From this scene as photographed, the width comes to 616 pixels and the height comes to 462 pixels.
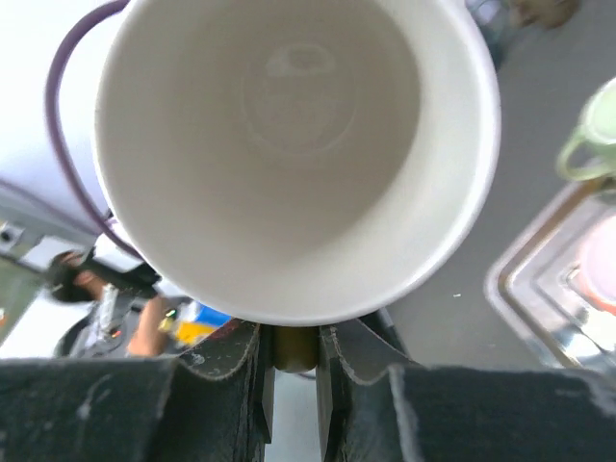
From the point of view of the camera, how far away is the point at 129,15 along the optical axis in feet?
0.25

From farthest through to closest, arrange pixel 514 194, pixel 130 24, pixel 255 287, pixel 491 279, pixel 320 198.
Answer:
pixel 514 194, pixel 491 279, pixel 320 198, pixel 255 287, pixel 130 24

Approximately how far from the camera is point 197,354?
7.6cm

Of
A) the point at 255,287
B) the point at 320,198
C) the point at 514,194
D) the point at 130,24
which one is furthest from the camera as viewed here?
the point at 514,194

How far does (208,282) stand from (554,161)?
467 mm

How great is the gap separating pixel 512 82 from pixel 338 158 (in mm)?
527

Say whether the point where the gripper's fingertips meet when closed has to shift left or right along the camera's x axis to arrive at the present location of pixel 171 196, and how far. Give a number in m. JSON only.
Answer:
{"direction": "left", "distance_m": 0.033}

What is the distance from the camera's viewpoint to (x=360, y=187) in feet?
0.40

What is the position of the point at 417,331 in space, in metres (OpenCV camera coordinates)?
(0.149, 0.133, 0.512)

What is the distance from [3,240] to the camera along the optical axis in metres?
0.72

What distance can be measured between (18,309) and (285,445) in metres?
3.18

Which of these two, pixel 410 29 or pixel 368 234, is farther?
pixel 368 234

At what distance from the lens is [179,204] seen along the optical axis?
0.10 metres

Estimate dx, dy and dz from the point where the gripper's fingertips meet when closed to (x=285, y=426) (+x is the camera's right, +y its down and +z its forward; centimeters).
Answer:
(-3.8, 33.5, 54.3)

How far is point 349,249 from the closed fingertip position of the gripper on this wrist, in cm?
4.7

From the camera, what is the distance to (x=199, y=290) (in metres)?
0.09

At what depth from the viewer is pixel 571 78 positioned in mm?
454

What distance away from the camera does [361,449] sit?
55 mm

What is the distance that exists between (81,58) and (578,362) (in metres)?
0.79

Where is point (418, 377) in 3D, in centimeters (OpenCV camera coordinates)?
(1.0, 1.3, 3.3)

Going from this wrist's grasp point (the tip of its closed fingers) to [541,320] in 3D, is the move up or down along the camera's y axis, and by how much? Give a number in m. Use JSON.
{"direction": "down", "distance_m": 0.066}

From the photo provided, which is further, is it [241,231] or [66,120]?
[66,120]

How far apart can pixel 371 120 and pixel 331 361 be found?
8.5cm

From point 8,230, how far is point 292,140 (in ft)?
2.71

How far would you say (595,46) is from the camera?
44.3 cm

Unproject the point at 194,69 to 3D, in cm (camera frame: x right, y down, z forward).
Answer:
(-3.1, -4.6, 10.4)

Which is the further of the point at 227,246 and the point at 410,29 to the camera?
the point at 227,246
